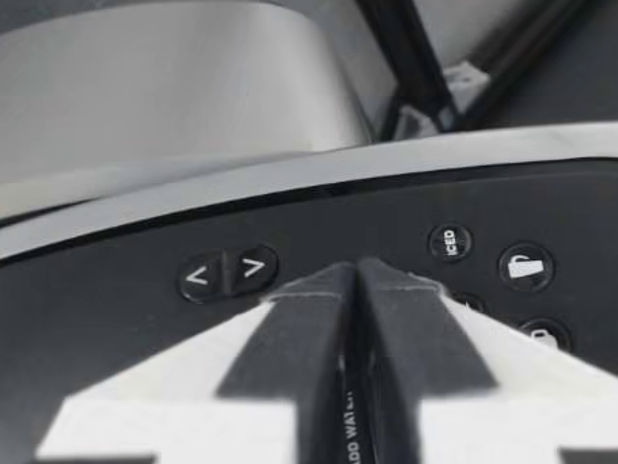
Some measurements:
So how much further back is the surface at <40, 213> than the surface at <198, 255>, then (cm)? Roughly is fine.
Answer: by 3cm
Compute the depth of the surface at <439, 60> in camera coordinates. Answer in cm. Roughly is fine.
Answer: Around 46cm.
Estimate how far from the lens the surface at <26, 255> is. Answer in cm. Roughly is fine.
Answer: 20cm from the camera.
How far is the surface at <178, 295> from me, looking through this camera (cm)? Roughly is fine.
Answer: I'd estimate 18cm.
How much distance separates the camera from the surface at <534, 451> (cm)? Roughly is fine.
Answer: Somewhere near 6cm.
Tell me the distance from the camera to the surface at <405, 254>. Answer in cm. Roughly is fine.
Answer: Approximately 17cm.
Find the distance between the surface at <26, 255> and the surface at <534, 451>. Answer in cm. Roughly is fine.
Answer: About 16cm.
Measure the surface at <40, 213> to the surface at <439, 60>, straight line. Answer in cm. Roughly is fine.
Answer: About 30cm apart.
